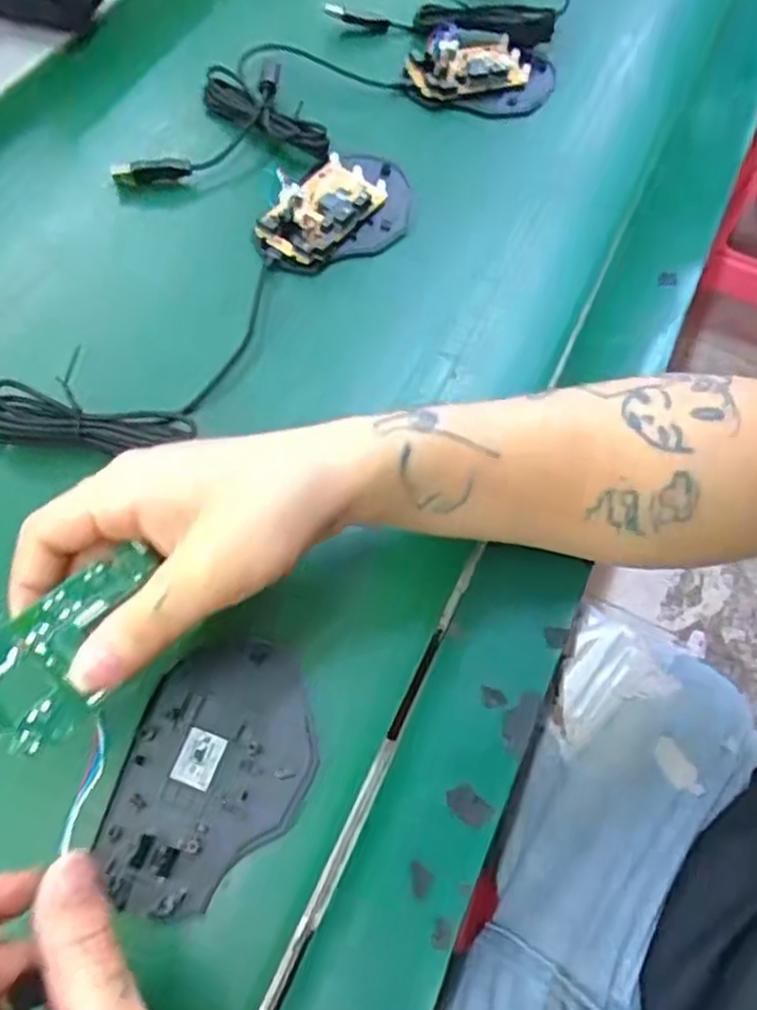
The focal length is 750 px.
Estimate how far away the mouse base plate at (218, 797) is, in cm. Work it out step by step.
Opposite edges: (261, 640), (149, 919)
Real span ≈ 12.3 cm
Apparent span = sqrt((261 - 149)^2 + (919 - 640)^2) = 301 px
Depth = focal length * real span / apparent span = 750 * 12.3 / 301 = 30.6 cm
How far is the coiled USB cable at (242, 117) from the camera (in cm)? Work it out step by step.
Opposite edges: (112, 177), (407, 87)
Real span ≈ 19.8 cm
Apparent span = sqrt((407 - 112)^2 + (177 - 87)^2) = 308 px
Depth = focal length * real span / apparent span = 750 * 19.8 / 308 = 48.2 cm
